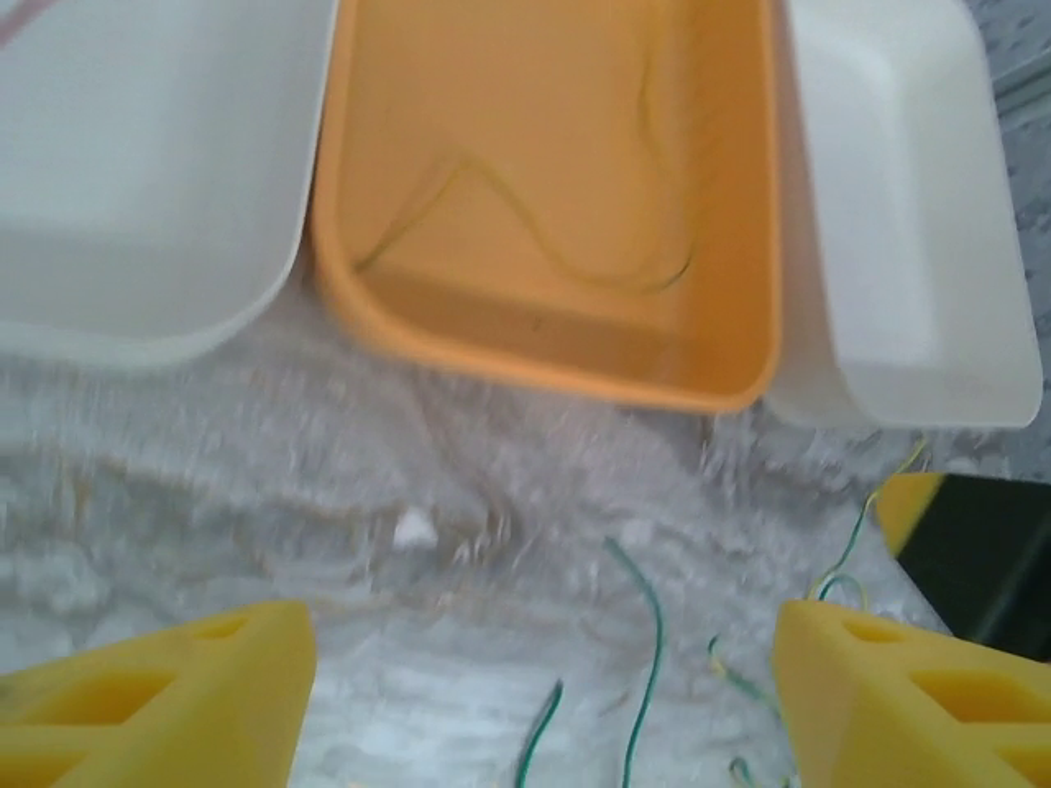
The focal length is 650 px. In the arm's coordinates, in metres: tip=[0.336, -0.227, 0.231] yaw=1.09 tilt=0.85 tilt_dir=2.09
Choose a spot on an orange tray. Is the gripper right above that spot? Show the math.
Orange tray: pixel (546, 184)
Going straight down, the gripper lands at: (279, 581)
Error right in the image ≈ 0.123 m
Error up in the image ≈ 0.218 m
Image right, in the arm's axes = (cos(yaw), sin(yaw)) = (cos(1.09), sin(1.09)) = (0.462, 0.887)
Image up, in the arm's axes = (-sin(yaw), cos(yaw)) = (-0.887, 0.462)
Move = error right × image right + error up × image up = 0.123 × (0.462, 0.887) + 0.218 × (-0.887, 0.462) = (-0.137, 0.210) m
Goal = tip + move = (0.336, -0.227) + (-0.137, 0.210) = (0.199, -0.017) m
Length of the move = √((-0.137)² + 0.210²) = 0.251 m
Lined up (within 0.02 m)? 0.251 ≥ 0.02, so no
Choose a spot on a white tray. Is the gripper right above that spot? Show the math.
White tray: pixel (158, 119)
Going straight down, the gripper lands at: (279, 581)
Error right in the image ≈ -0.069 m
Error up in the image ≈ 0.192 m
Image right, in the arm's axes = (cos(yaw), sin(yaw)) = (cos(1.09), sin(1.09)) = (0.462, 0.887)
Image up, in the arm's axes = (-sin(yaw), cos(yaw)) = (-0.887, 0.462)
Move = error right × image right + error up × image up = -0.069 × (0.462, 0.887) + 0.192 × (-0.887, 0.462) = (-0.202, 0.028) m
Goal = tip + move = (0.336, -0.227) + (-0.202, 0.028) = (0.134, -0.199) m
Length of the move = √((-0.202)² + 0.028²) = 0.204 m
Lined up (within 0.02 m)? 0.204 ≥ 0.02, so no
